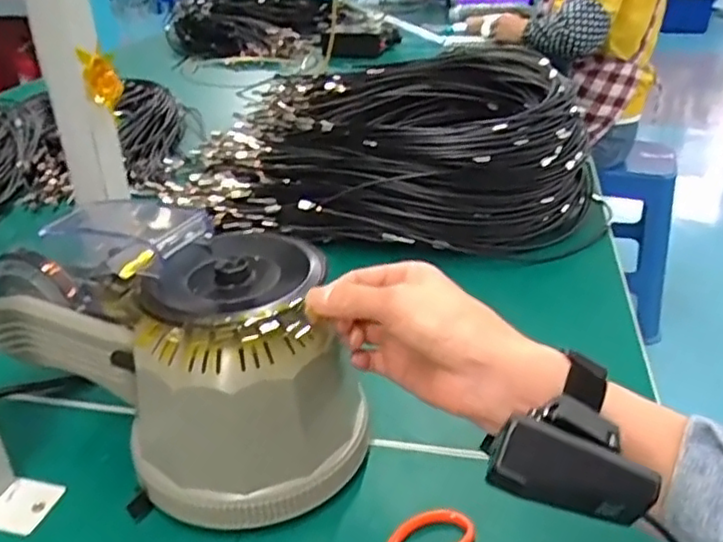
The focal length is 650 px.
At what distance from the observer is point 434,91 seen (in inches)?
36.54

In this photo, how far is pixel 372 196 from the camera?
2.402ft

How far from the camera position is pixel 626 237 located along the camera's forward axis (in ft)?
6.954

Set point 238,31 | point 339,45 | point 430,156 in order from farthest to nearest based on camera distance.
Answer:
point 238,31 → point 339,45 → point 430,156

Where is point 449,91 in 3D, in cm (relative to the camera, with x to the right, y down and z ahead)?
(12.4, -25.4, 91.8)

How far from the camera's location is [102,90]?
48.2 centimetres

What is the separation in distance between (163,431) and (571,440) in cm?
26.8

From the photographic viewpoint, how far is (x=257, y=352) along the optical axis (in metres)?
0.377

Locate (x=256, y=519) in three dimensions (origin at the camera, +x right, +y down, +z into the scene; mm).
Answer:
(-64, 152, 399)

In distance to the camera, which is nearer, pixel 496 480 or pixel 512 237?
pixel 496 480

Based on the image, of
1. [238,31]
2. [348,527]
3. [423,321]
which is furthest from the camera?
[238,31]

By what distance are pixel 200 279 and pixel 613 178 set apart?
5.004 feet

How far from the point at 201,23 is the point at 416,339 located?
1727 mm

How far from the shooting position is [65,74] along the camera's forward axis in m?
0.474

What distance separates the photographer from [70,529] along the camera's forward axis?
16.46 inches

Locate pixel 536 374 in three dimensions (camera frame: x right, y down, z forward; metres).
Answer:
(0.086, 0.051, 0.318)

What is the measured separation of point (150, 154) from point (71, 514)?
70.9cm

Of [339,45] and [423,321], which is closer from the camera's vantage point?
[423,321]

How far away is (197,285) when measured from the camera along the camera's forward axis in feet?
1.317

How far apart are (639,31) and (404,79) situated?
35.73 inches

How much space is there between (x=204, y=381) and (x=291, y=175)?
427mm

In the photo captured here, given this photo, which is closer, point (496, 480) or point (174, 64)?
point (496, 480)

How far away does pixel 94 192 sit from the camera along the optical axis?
0.514 metres
